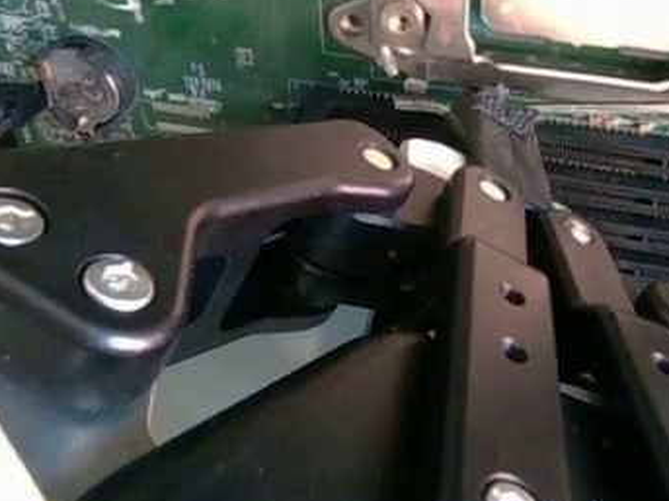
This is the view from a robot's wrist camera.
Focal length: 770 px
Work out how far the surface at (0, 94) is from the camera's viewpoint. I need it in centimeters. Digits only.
19.7

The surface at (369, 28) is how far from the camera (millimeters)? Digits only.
154

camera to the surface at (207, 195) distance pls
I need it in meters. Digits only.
0.092

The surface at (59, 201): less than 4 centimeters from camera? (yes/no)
No.

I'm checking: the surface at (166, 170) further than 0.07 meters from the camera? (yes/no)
Yes.

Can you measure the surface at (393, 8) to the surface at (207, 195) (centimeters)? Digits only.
7.0

